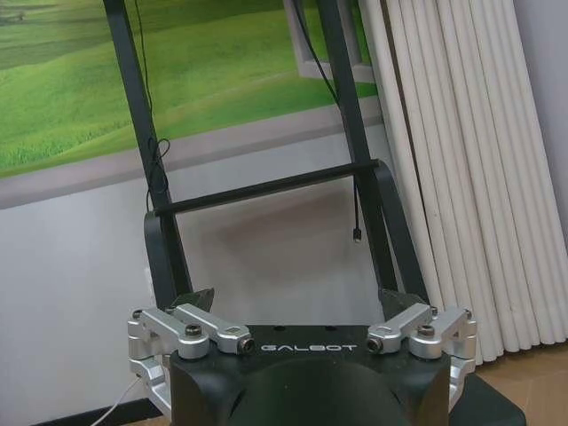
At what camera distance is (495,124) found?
2.871ft

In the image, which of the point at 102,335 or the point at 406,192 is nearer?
the point at 406,192

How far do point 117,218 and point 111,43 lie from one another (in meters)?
0.493

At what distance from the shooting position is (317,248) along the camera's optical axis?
102.4 cm

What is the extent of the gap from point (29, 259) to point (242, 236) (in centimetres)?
61.2

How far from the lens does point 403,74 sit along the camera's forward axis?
0.865 m

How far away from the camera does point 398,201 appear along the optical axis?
773 mm

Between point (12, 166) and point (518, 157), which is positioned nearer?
point (518, 157)

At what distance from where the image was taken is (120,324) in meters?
1.006

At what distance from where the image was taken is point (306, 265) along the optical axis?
102.6 cm

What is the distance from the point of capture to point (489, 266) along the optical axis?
0.897 metres

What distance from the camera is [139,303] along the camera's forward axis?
39.51 inches

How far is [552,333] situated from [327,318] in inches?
23.10

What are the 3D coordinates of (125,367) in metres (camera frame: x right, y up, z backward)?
(-0.445, -0.439, -0.998)

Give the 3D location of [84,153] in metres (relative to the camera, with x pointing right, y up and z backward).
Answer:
(-0.550, 0.179, -0.976)

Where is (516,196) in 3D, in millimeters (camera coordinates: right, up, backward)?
(610, 50, -884)

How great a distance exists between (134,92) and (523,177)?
998 mm

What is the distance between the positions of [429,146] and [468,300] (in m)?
0.408

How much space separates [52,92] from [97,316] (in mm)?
647

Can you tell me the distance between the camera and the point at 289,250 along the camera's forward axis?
1.020 m

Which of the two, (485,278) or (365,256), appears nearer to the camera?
(485,278)
